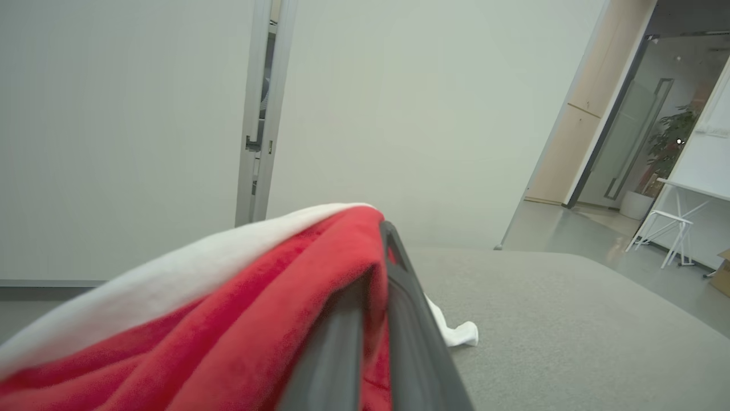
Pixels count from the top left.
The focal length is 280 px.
(1) Is the spot at pixel (74, 91) nearer than 0.2 metres to the camera or not? Answer yes or no.
Solution: No.
(2) What's the depth of the spot at pixel (360, 138) in this frame? Answer in m.
Solution: Approx. 0.794 metres.
(3) Say the depth of the spot at pixel (658, 348). Answer in m.
Solution: Approx. 0.503 metres.
(4) What's the z-distance of the spot at pixel (567, 141) from the camera? Answer in m.
Solution: Approx. 3.261 metres.
(5) Of the spot at pixel (601, 386) and the spot at pixel (462, 182), which lies nearer to the camera?
Solution: The spot at pixel (601, 386).
(6) The spot at pixel (625, 345) — depth? Answer in m.
Solution: Approx. 0.489 metres.
